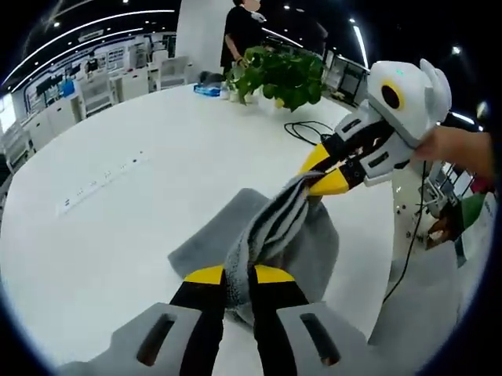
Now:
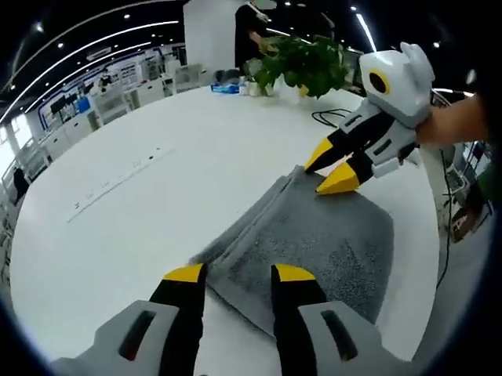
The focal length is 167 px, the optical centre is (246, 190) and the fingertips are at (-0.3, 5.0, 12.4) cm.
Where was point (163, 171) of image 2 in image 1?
[146, 175]
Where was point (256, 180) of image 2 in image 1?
[226, 189]
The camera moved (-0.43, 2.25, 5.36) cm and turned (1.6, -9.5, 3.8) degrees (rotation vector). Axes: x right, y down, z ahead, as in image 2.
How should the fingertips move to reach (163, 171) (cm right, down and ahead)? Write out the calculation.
Match in image 1: (146, 175)
Lens distortion: too large to triangulate
Depth by eye: about 27.0 cm
Right of the camera: about -14.8 cm
Down from the camera: about -3.4 cm
From the fingertips = (right, down, depth) - fingertips = (-14.8, -3.4, 27.0) - (-0.3, 5.0, 12.4) = (-14.5, -8.4, 14.6) cm
If I closed now, would that point be between the fingertips? no
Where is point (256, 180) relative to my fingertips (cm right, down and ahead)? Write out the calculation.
Match in image 1: (226, 189)
Lens distortion: small
Corrected for the turn = (226, 189) rotated by (-1.6, 9.5, -3.8) degrees = (254, 194)
Disparity in y = 194 - 180 = 14 px
Pixels from centre = 194 - 190 = 4 px
Depth = (focal length * move down - pixels from centre * move ahead) / disparity = (167 * 2.25 - 4 * 5.36) / 14 = (375.75 - 21.44) / 14 = 354.31 / 14 = 25.3 cm
Right of the camera = (x - centre x) * depth / focal length = (256 - 246) * 25.3 / 167 = 1.5 cm
Down from the camera = (y - centre y) * depth / focal length = (180 - 190) * 25.3 / 167 = -1.5 cm
From the fingertips = (right, down, depth) - fingertips = (1.5, -1.5, 25.3) - (-0.3, 5.0, 12.4) = (1.8, -6.5, 12.9) cm
If I closed now, would that point be between the fingertips? no
